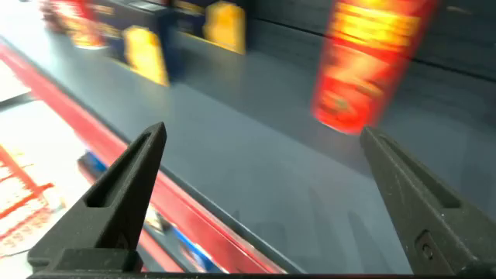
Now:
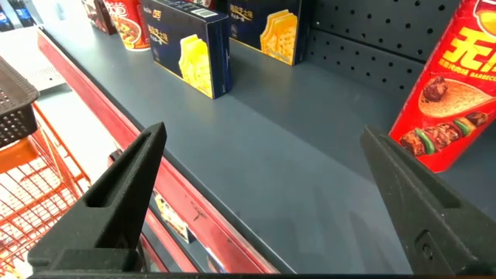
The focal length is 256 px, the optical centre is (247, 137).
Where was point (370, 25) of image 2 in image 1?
[303, 13]
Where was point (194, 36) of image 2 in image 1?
[142, 28]
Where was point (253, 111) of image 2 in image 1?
[203, 94]
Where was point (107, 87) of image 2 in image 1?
[64, 83]
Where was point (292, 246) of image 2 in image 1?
[233, 198]
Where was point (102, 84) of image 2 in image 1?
[59, 80]
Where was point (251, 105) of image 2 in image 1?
[202, 89]
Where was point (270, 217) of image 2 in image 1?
[216, 178]
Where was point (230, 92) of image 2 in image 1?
[182, 80]
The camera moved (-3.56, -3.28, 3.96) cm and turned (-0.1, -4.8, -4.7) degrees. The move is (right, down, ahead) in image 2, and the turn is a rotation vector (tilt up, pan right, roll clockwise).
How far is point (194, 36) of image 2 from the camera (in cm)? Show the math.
In image 1: (142, 28)
Lens distortion: small
Corrected for the turn = (142, 28) rotated by (0.1, 4.8, 4.7) degrees = (175, 23)
Disparity in x = 175 - 194 = -19 px
Pixels from centre = 175 - 247 = -72 px
Depth = (focal length * move right - pixels from centre * move ahead) / disparity = (256 * (-3.56) - (-72) * 3.96) / (-19) = (-911.36 - (-285.12)) / (-19) = -626.24 / (-19) = 33.0 cm
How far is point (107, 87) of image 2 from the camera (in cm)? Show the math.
In image 1: (64, 83)
Lens distortion: small
Corrected for the turn = (64, 83) rotated by (0.1, 4.8, 4.7) degrees = (99, 72)
Disparity in y = 72 - 87 = -15 px
Pixels from centre = 72 - 137 = -65 px
Depth = (focal length * move down - pixels from centre * move ahead) / disparity = (256 * (-3.28) - (-65) * 3.96) / (-15) = (-839.68 - (-257.4)) / (-15) = -582.28 / (-15) = 38.8 cm
